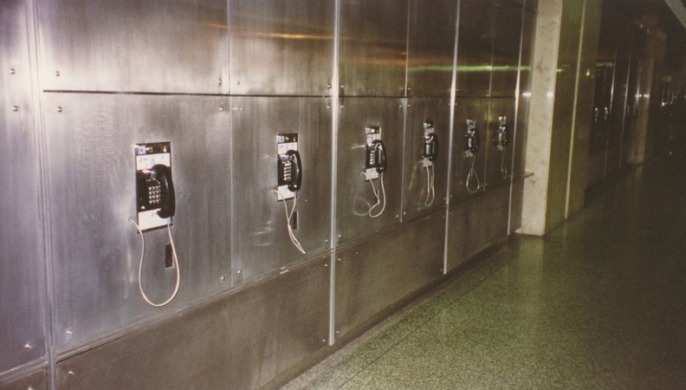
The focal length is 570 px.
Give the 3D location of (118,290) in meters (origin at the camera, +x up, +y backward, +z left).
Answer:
(-0.35, -2.09, 0.83)

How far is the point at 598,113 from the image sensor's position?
33.0ft

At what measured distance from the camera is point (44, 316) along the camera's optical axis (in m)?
1.85

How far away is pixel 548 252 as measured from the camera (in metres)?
6.07

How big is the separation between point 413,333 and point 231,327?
1636mm

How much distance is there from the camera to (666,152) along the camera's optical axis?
17312 mm

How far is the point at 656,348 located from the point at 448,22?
2754 mm

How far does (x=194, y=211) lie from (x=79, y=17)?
2.85 feet

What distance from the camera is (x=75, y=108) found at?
6.13 feet

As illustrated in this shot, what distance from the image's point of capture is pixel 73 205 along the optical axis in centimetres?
189

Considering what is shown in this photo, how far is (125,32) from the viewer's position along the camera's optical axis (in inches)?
79.0

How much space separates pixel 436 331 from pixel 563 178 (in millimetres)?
4098

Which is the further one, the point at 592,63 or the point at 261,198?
the point at 592,63

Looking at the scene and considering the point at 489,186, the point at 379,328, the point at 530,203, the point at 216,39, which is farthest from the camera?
the point at 530,203

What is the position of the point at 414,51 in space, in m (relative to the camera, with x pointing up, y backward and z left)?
(1.00, -3.97, -0.50)

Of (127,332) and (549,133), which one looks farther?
(549,133)

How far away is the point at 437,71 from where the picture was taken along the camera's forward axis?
4332 millimetres

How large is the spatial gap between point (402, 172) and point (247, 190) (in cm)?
164

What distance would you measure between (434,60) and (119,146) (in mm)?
2815

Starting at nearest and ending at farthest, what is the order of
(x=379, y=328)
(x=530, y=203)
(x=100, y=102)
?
(x=100, y=102)
(x=379, y=328)
(x=530, y=203)

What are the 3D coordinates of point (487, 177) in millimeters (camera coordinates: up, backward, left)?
(174, -5578, -1417)

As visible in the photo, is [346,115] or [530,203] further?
[530,203]

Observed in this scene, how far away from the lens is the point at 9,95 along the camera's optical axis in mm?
1679
